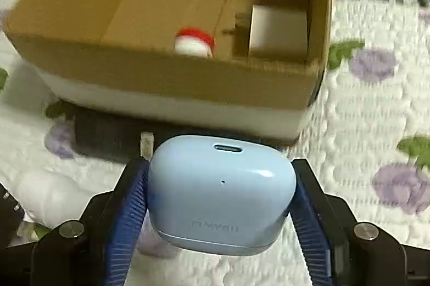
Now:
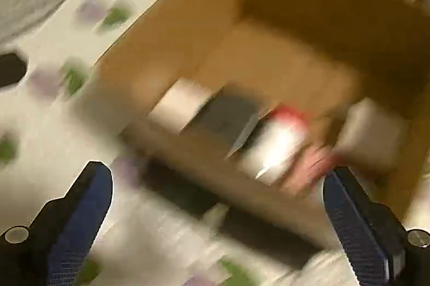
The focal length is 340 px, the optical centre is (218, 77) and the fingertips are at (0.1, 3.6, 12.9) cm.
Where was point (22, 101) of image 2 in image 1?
out of view
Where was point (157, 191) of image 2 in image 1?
[92, 146]
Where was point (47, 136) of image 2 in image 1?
out of view
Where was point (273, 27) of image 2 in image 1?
out of view
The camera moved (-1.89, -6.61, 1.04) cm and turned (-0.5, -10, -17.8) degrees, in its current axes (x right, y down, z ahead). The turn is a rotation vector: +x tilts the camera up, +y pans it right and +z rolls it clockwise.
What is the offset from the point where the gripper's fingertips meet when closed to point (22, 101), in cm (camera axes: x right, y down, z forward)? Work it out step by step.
Same point in image 1: out of view, so can't triangulate
Depth by eye ≈ 30.7 cm
Right of the camera ≈ -20.2 cm
Down from the camera ≈ 2.4 cm
Offset = (right, down, depth) - fingertips = (-20.2, 2.4, 30.7) - (0.1, 3.6, 12.9) = (-20.3, -1.2, 17.8) cm
Between the fingers? no
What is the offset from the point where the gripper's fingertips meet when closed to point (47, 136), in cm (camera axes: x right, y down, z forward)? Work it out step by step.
Same point in image 1: out of view, so can't triangulate
Depth by eye ≈ 28.9 cm
Right of the camera ≈ -16.2 cm
Down from the camera ≈ 5.6 cm
Offset = (right, down, depth) - fingertips = (-16.2, 5.6, 28.9) - (0.1, 3.6, 12.9) = (-16.3, 2.0, 16.0) cm
Between the fingers? no
